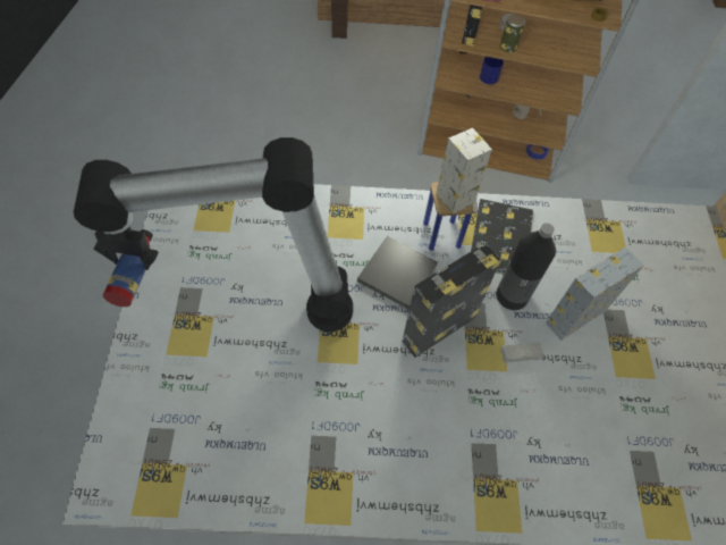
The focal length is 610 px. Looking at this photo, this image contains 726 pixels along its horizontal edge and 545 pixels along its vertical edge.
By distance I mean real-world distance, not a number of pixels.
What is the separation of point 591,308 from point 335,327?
619 millimetres

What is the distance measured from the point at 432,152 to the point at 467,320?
4.673 ft

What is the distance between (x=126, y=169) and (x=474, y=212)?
98.4cm

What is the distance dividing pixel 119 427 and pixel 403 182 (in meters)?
1.694

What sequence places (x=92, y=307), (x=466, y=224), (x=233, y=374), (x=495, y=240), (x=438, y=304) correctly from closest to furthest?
1. (x=438, y=304)
2. (x=233, y=374)
3. (x=466, y=224)
4. (x=495, y=240)
5. (x=92, y=307)

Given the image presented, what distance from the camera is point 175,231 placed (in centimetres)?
167.5

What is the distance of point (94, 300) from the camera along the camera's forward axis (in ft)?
7.701

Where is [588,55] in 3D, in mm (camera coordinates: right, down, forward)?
(853, -823, 2298)

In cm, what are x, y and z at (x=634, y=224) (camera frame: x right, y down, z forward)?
(78.6, -13.9, 175.5)

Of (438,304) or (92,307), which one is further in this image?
(92,307)

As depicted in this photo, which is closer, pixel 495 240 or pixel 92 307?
pixel 495 240

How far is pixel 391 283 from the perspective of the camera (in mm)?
1595

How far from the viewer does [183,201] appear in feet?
3.581

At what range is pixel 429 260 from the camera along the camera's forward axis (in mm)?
1636

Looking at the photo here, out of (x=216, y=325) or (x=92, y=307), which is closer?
(x=216, y=325)

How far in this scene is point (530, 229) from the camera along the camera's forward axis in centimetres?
171.7

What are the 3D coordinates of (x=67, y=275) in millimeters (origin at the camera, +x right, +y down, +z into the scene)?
(-1168, 11, 2399)

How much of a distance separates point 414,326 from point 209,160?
1.676 meters

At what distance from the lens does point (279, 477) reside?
1350mm

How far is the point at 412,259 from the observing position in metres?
1.636

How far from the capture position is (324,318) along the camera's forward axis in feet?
4.980

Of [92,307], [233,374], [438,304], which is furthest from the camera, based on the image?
[92,307]

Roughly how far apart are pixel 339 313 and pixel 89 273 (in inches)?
54.91
